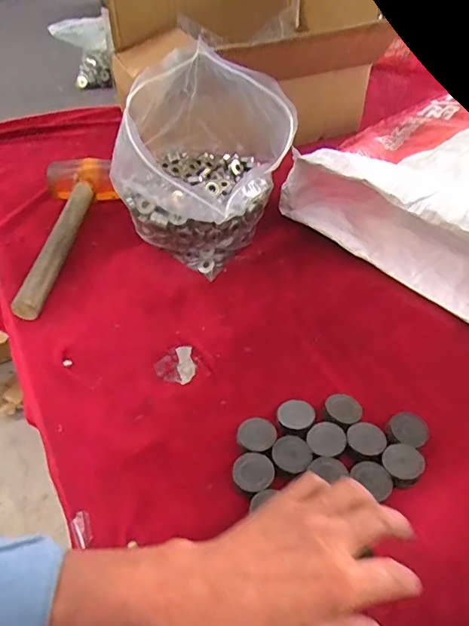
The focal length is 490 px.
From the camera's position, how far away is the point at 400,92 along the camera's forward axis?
1.039 m

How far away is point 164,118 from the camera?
1.849ft

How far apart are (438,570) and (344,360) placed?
8.06 inches

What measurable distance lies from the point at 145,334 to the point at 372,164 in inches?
12.89

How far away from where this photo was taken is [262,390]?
46.4 cm

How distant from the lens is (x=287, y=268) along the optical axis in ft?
2.002

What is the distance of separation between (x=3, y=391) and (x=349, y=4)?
1218mm

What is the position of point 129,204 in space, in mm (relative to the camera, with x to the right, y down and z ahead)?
(-122, -127, 565)

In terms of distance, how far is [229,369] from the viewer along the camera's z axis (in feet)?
1.610

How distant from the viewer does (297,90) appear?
695 millimetres

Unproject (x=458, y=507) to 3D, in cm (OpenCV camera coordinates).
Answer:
(18.2, 15.8, 39.4)

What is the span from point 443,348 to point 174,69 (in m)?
0.405

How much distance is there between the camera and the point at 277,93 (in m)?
0.495

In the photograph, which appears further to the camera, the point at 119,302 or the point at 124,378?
the point at 119,302

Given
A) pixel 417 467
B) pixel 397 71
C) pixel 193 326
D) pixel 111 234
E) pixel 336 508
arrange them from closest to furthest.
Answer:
1. pixel 336 508
2. pixel 417 467
3. pixel 193 326
4. pixel 111 234
5. pixel 397 71

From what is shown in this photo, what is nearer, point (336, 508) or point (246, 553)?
point (246, 553)

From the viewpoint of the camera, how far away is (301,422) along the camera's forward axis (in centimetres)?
42.7

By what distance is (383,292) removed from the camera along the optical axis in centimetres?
56.4

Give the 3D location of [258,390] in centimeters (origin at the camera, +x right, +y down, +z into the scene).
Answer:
(2.3, 7.4, 46.4)

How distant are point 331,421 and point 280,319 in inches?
5.95

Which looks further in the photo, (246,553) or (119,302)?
(119,302)

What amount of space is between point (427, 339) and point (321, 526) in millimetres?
289

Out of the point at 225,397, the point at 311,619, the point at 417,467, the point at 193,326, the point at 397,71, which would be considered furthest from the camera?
the point at 397,71
